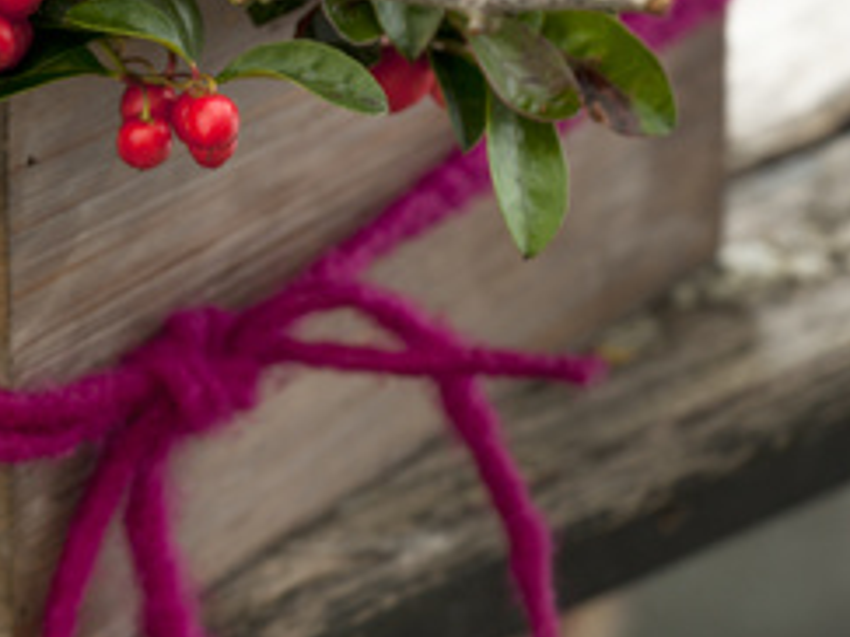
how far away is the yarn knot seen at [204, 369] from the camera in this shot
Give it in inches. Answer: 25.5 in.
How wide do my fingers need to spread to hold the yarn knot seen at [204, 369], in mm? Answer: My estimate is 18 mm.
